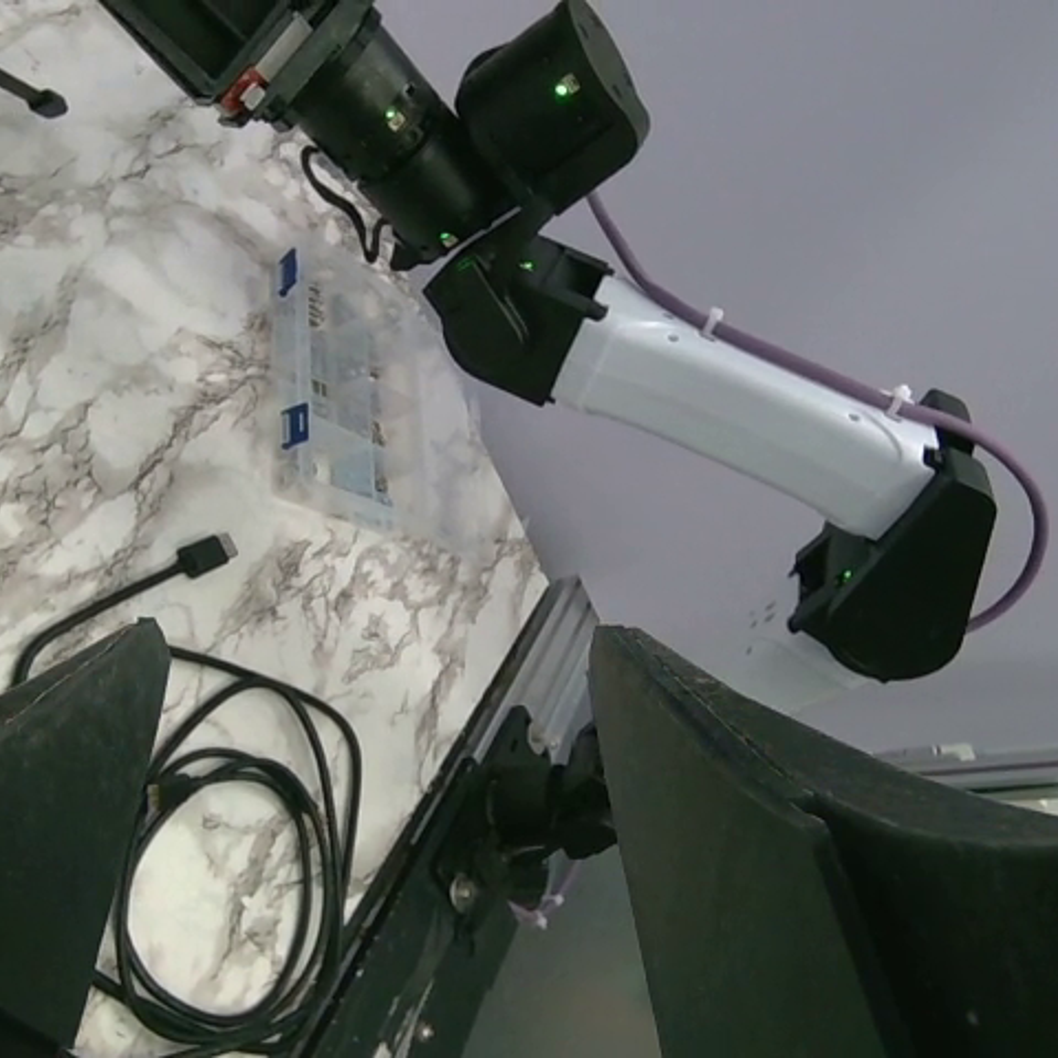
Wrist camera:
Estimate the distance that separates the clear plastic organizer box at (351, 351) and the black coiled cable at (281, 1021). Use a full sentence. The 3D distance between the clear plastic organizer box at (351, 351) and the black coiled cable at (281, 1021) comes to 46.0 cm.
